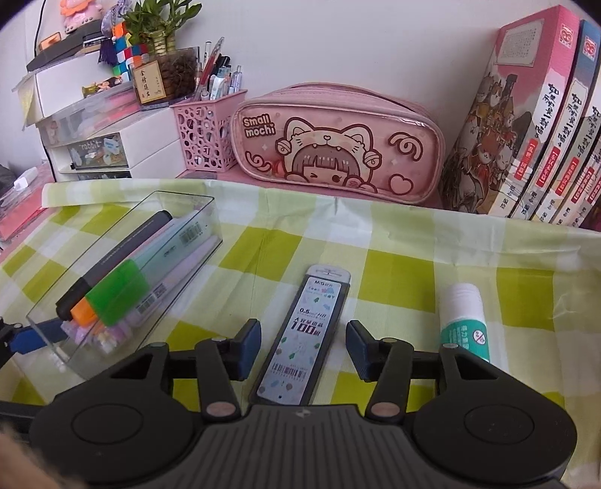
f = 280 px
Q: Judge whether the spot at pixel column 516, row 260 lies more than 3 inches away from the camera.
(A) No (B) Yes
A: (B) Yes
Q: Which one is deeper in the image, the spot at pixel column 178, row 301 or the spot at pixel column 219, row 466?
(A) the spot at pixel column 219, row 466 (B) the spot at pixel column 178, row 301
A: (B) the spot at pixel column 178, row 301
Q: In this photo, does the spot at pixel column 310, row 322 lie less than 20 inches from the point the shot was taken from?
(A) Yes (B) No
A: (A) Yes
Q: Between the spot at pixel column 458, row 158 and the spot at pixel column 178, row 301, what's the distance?
(A) 5.9 inches (B) 12.4 inches
A: (B) 12.4 inches
Q: camera to the spot at pixel column 184, row 307 distance pls
(A) 3.7 inches (B) 7.4 inches (C) 0.9 inches (D) 1.8 inches
A: (B) 7.4 inches
Q: Could you estimate how far the spot at pixel column 298, row 129 is from the camera?
(A) 21.1 inches (B) 4.8 inches (C) 10.1 inches
A: (C) 10.1 inches
Q: how far apart the spot at pixel column 219, row 466 and the spot at pixel column 184, row 307
(A) 25.8 inches (B) 12.9 inches (C) 3.2 inches (D) 6.5 inches
A: (D) 6.5 inches
